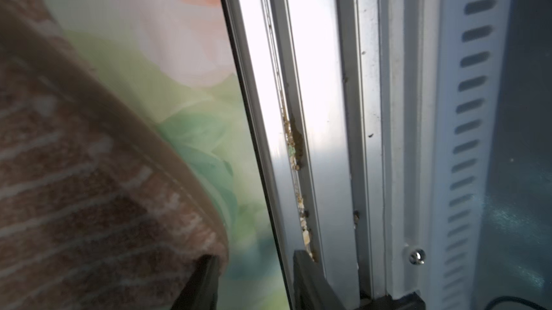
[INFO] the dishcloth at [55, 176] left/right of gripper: left
